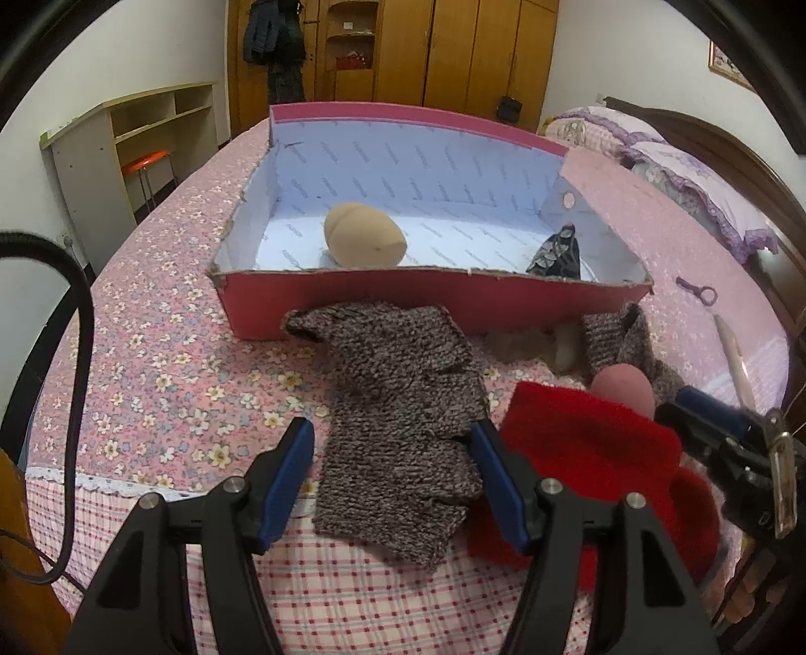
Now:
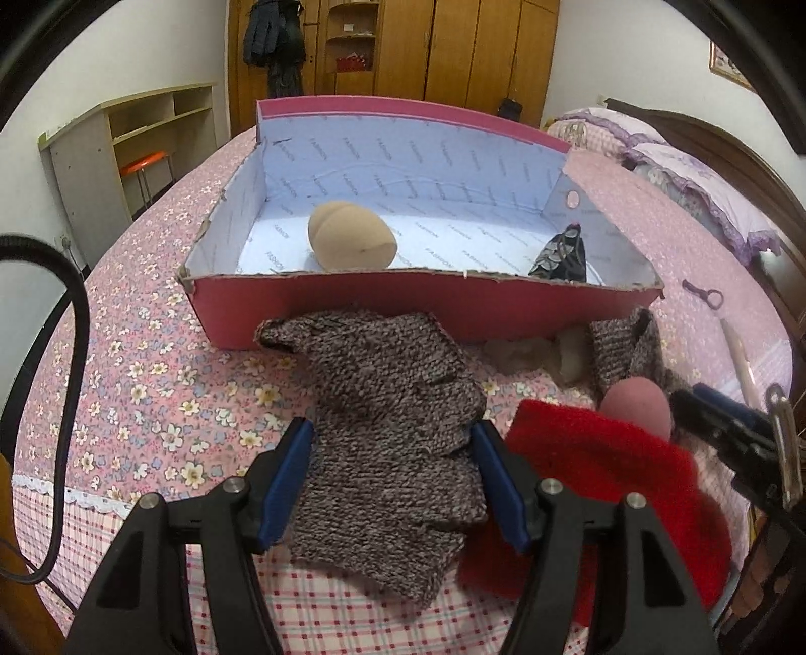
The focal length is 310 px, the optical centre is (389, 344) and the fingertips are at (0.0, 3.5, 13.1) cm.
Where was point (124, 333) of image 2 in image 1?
[145, 327]
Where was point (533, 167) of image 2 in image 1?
[531, 170]
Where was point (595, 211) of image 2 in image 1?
[590, 212]
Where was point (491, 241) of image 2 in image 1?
[491, 241]
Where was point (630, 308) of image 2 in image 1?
[620, 302]
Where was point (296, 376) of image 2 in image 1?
[316, 363]
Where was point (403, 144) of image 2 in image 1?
[409, 148]
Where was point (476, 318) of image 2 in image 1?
[479, 311]
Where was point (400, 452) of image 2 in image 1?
[408, 433]
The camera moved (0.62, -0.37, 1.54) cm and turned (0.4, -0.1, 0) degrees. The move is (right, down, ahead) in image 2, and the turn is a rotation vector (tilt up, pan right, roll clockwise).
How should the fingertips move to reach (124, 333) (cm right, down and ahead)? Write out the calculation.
Match in image 1: (145, 327)
Lens distortion: too large to triangulate
Estimated depth ≈ 13.8 cm
Right of the camera ≈ -16.3 cm
Down from the camera ≈ -0.6 cm
Offset = (right, down, depth) - fingertips = (-16.3, -0.6, 13.8) - (0.0, 3.5, 13.1) = (-16.3, -4.1, 0.7) cm
Between the fingers? no
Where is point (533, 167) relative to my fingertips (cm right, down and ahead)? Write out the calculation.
Match in image 1: (531, 170)
Lens distortion: too large to triangulate
Estimated depth ≈ 23.0 cm
Right of the camera ≈ 13.3 cm
Down from the camera ≈ -16.4 cm
Offset = (right, down, depth) - fingertips = (13.3, -16.4, 23.0) - (0.0, 3.5, 13.1) = (13.3, -19.9, 9.9) cm
Between the fingers? no
